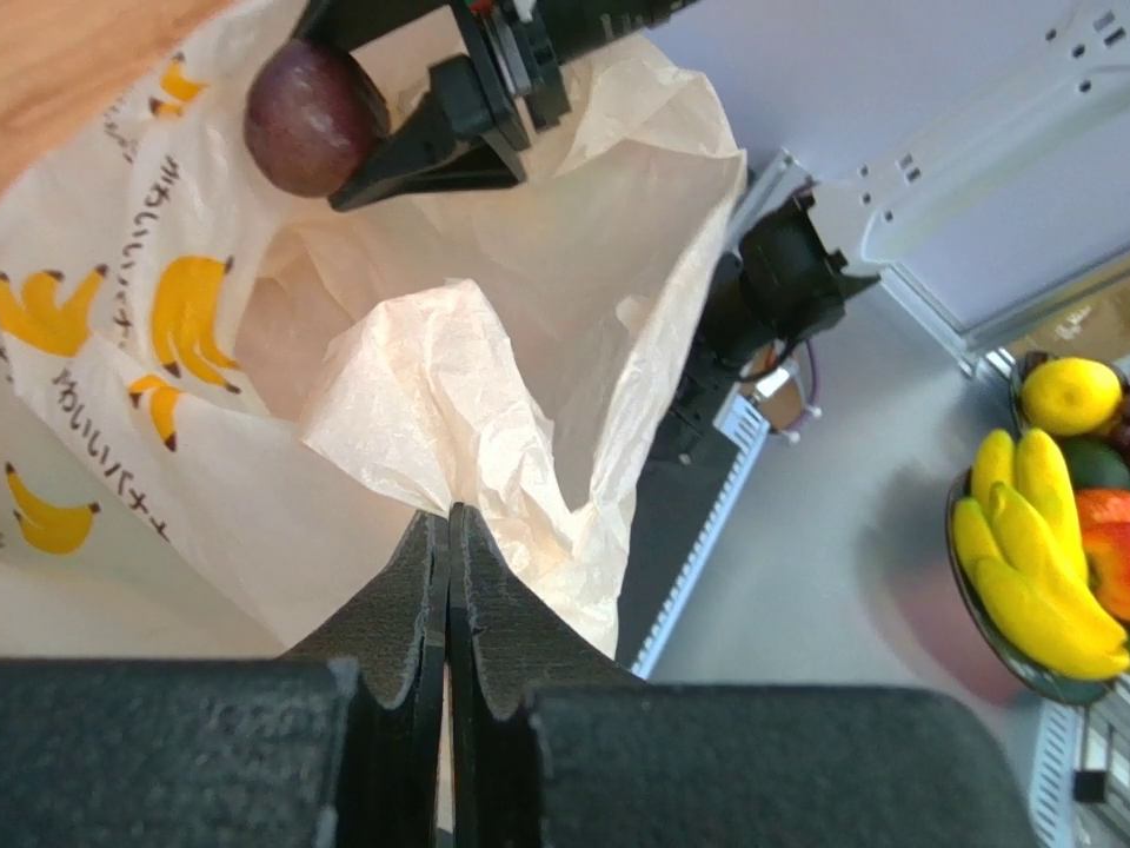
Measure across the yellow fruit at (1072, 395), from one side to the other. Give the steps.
True size ≈ 7.7 cm
Opposite edges: (1072, 358), (1072, 435)
Apparent size = 435 - 358 = 77 px
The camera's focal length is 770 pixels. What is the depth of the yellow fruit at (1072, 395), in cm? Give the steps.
Depth = focal length · true size / apparent size = 770 · 7.7 / 77 = 77.0 cm
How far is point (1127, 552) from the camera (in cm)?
60.0
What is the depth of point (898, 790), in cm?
3.1
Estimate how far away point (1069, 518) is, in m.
0.609
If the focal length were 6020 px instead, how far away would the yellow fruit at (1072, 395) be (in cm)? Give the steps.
Depth = focal length · true size / apparent size = 6020 · 7.7 / 77 = 602.0 cm
